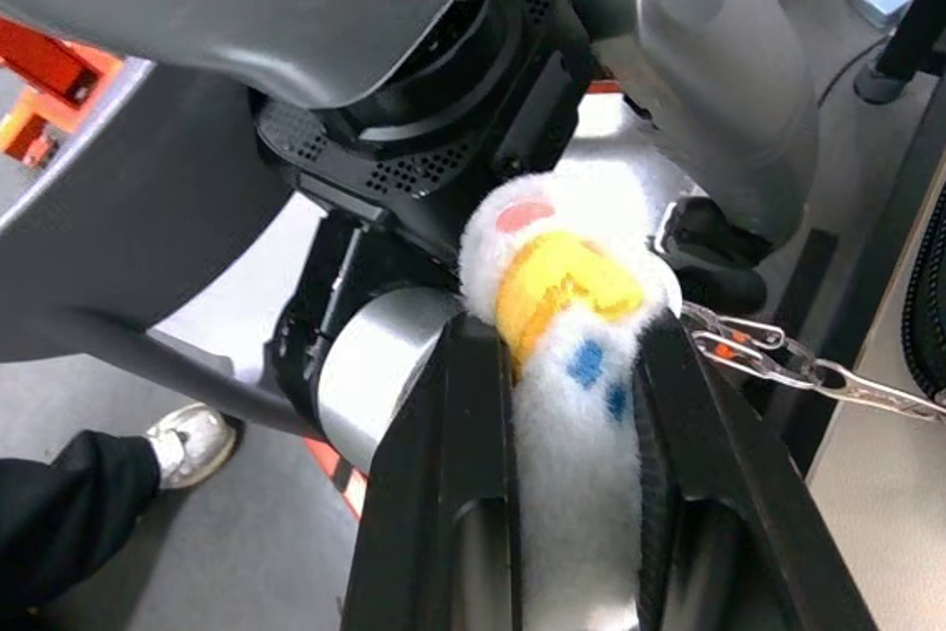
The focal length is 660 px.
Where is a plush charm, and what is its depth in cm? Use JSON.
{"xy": [556, 266], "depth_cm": 8.0}
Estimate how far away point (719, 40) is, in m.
0.326
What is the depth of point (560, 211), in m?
0.091
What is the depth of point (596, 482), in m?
0.075
